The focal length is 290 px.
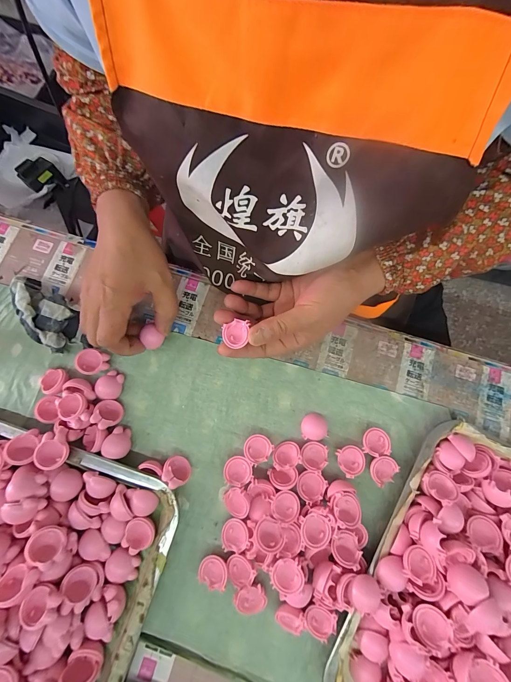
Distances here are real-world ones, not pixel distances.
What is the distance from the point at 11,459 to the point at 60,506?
64 millimetres

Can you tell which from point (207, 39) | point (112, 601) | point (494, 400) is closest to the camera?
point (207, 39)

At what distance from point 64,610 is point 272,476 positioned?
211 millimetres

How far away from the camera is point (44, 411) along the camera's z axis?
0.314m

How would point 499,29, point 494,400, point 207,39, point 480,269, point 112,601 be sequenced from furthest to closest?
point 494,400
point 480,269
point 112,601
point 207,39
point 499,29

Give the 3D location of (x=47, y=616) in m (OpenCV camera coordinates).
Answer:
(-0.172, 0.227, 0.239)

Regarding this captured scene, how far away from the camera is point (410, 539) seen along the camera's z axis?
0.280 m

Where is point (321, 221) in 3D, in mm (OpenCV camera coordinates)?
(55, -99, 240)

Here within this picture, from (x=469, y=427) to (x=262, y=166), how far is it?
330mm

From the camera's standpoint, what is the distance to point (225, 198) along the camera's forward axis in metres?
0.241

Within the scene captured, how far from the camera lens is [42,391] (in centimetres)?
32.2

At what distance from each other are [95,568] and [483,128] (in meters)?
0.455

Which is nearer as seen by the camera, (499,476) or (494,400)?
(499,476)

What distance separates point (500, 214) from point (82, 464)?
18.63 inches

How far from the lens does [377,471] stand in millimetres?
310

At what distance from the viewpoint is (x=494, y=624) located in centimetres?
23.5

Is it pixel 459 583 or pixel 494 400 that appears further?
pixel 494 400

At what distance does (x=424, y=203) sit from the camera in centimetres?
21.1

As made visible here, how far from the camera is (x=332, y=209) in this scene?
23.1 cm

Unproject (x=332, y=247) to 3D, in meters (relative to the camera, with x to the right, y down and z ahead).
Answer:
(0.066, -0.080, 0.250)

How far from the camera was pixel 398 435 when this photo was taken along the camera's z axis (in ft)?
1.074

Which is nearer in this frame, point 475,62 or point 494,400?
point 475,62

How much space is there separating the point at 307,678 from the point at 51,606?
0.242 meters
